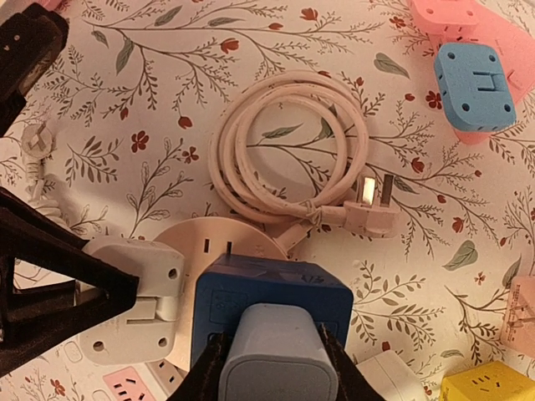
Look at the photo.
**Question:** With columns numbered from the right edge, is the column shift that would bring the blue cube @ (x=471, y=77) to the centre positive or negative? Return JSON.
**Answer:** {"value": "positive"}

**Question:** After the wrist spins the camera 180 degrees about its viewing axis, where does the pink adaptor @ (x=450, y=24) appear, left or right? Return JSON.
**Answer:** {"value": "left"}

**Question:** Would shifting the gripper slightly leftward, as seen by the camera, bring it nearer to the pink adaptor? Return JSON.
**Answer:** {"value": "no"}

